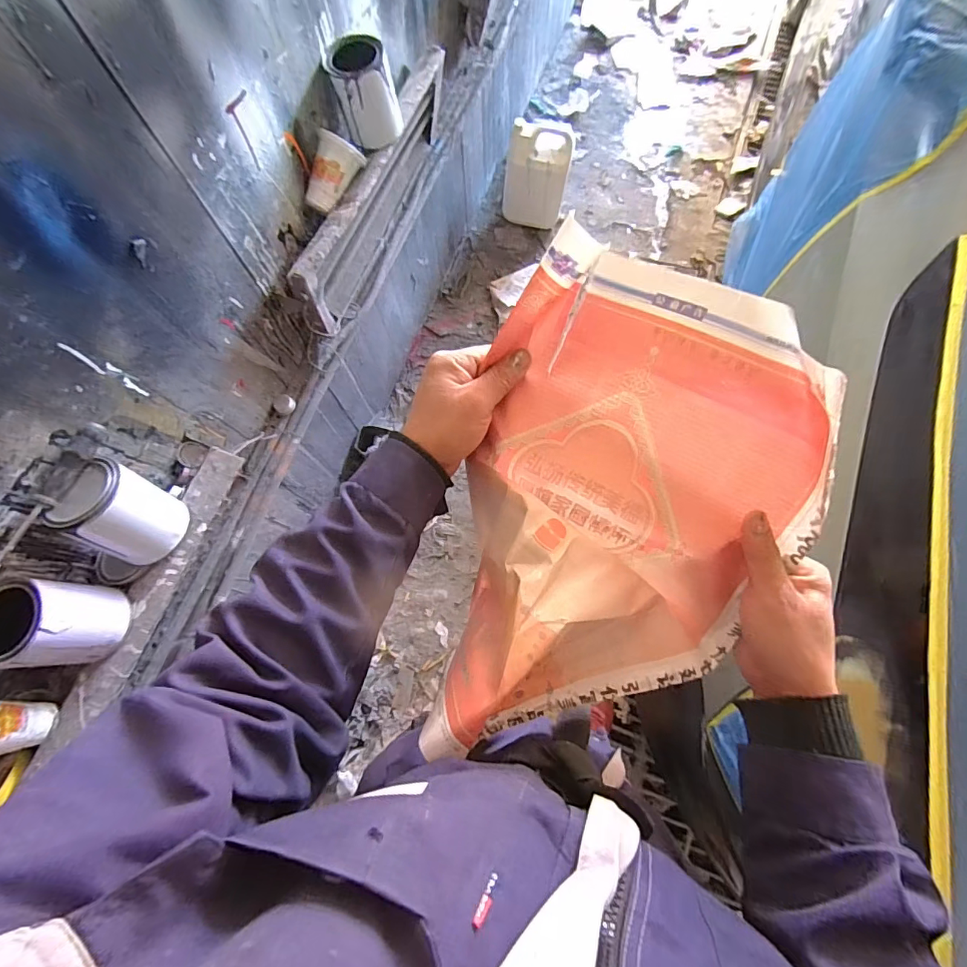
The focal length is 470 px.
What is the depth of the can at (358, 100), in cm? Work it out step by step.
Opposite edges: (346, 35), (386, 148)
Actual span: about 21.9 cm
Apparent span = sqrt((386 - 346)^2 + (148 - 35)^2) = 120 px
Depth = focal length * actual span / apparent span = 470 * 21.9 / 120 = 85.8 cm
